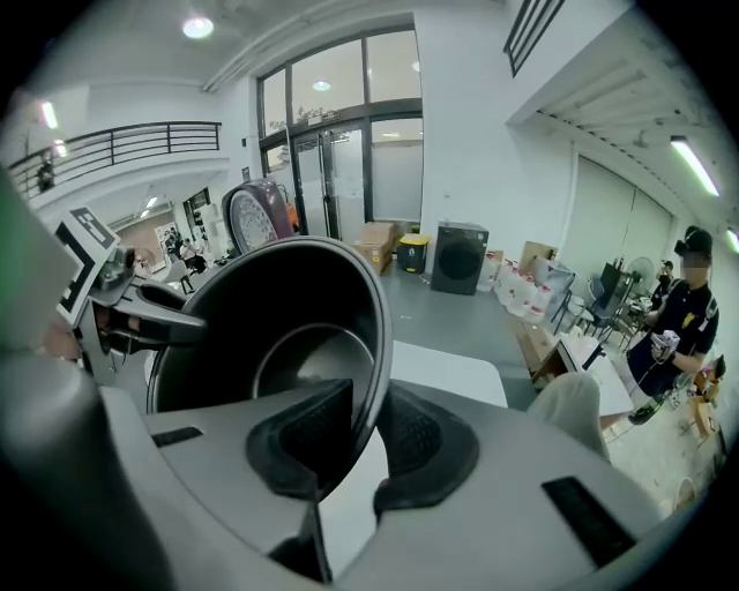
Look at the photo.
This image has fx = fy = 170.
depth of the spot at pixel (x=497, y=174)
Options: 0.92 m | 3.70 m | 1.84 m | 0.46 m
1.84 m
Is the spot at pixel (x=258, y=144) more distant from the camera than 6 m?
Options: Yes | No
No
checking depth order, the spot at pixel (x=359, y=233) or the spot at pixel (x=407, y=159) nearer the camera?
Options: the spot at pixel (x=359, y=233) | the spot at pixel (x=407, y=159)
the spot at pixel (x=407, y=159)
